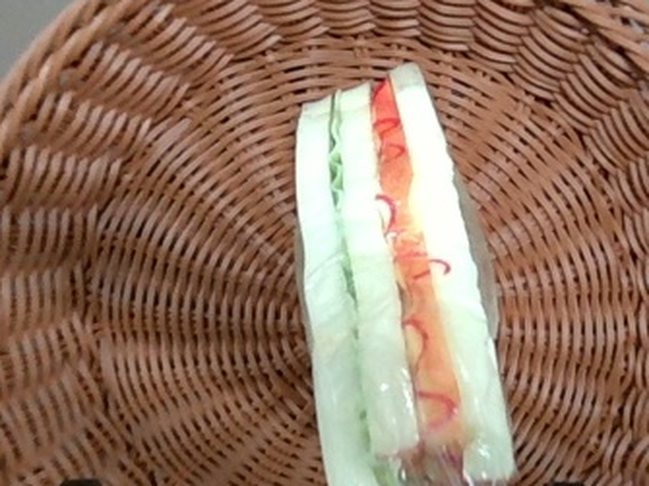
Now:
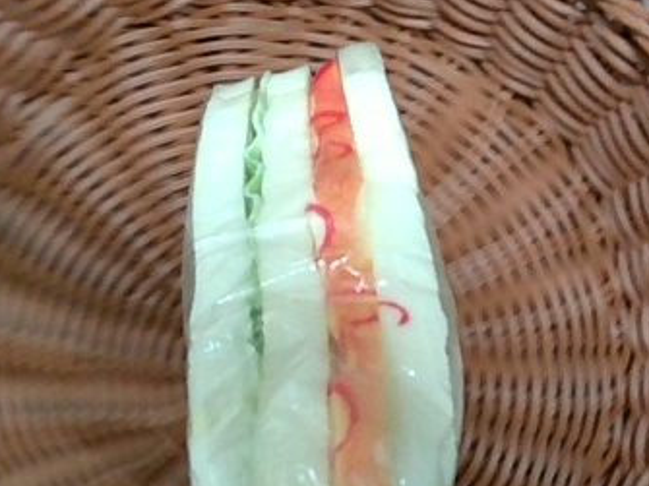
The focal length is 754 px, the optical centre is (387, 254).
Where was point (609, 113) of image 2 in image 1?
[611, 109]
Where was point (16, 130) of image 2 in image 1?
[148, 147]
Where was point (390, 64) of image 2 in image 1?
[436, 80]
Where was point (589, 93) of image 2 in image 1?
[595, 95]
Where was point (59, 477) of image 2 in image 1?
[191, 418]
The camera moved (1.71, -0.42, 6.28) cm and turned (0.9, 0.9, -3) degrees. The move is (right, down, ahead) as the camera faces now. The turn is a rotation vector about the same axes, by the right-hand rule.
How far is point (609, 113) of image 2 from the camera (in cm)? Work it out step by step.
Match in image 1: (611, 109)
Lens distortion: small
Corrected for the turn = (611, 109) rotated by (-0.9, -0.9, 3) degrees = (604, 133)
Parallax in y = 133 - 113 = 20 px
Pixels from centre = 133 - 254 = -121 px
Depth = (focal length × move down - pixels from centre × move ahead) / parallax = (754 × (-0.42) - (-121) × 6.28) / 20 = (-316.68 - (-759.88)) / 20 = 443.2 / 20 = 22.2 cm
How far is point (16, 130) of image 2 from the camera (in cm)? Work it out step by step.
Match in image 1: (148, 147)
Lens distortion: small
Corrected for the turn = (148, 147) rotated by (-0.9, -0.9, 3) degrees = (141, 146)
Parallax in x = 141 - 16 = 125 px
Pixels from centre = 141 - 387 = -246 px
Depth = (focal length × move right - pixels from centre × move ahead) / parallax = (754 × 1.71 - (-246) × 6.28) / 125 = (1289.34 - (-1544.88)) / 125 = 2834.22 / 125 = 22.7 cm
